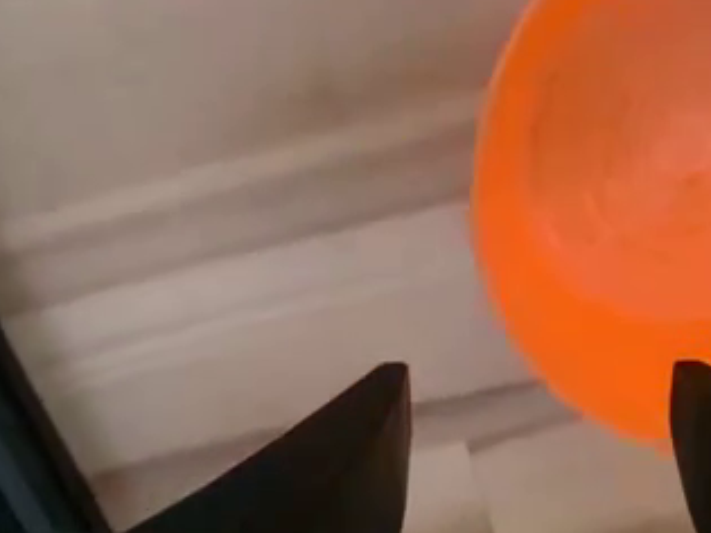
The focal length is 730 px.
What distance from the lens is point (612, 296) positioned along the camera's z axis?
0.604 feet

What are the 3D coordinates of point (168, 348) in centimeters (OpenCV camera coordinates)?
(-4.8, 2.2, 20.2)

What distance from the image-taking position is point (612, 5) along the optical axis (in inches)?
6.43

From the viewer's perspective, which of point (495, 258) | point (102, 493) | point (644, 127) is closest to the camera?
point (495, 258)

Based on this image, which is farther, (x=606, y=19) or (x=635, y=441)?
(x=635, y=441)

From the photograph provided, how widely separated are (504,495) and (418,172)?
0.327 feet

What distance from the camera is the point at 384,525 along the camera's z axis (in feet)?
0.288

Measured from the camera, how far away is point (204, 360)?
202 mm

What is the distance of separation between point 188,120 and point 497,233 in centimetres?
7.9

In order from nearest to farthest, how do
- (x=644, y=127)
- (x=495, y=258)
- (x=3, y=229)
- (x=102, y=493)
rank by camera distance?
(x=495, y=258) → (x=644, y=127) → (x=3, y=229) → (x=102, y=493)

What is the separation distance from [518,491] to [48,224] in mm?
145

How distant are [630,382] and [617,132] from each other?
6.1 cm

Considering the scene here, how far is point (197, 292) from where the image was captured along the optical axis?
19.6 cm

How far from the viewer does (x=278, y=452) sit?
3.02 inches

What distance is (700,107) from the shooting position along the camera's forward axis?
170 millimetres

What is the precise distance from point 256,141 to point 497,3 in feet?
0.218

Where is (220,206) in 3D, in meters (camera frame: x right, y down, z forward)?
(-0.032, -0.015, 0.189)

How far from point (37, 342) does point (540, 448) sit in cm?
13.8

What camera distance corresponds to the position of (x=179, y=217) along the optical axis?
0.624ft

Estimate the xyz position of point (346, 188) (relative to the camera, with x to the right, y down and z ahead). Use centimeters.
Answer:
(-0.1, -1.9, 18.5)

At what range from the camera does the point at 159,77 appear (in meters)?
0.180

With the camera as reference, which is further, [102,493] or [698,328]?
[102,493]
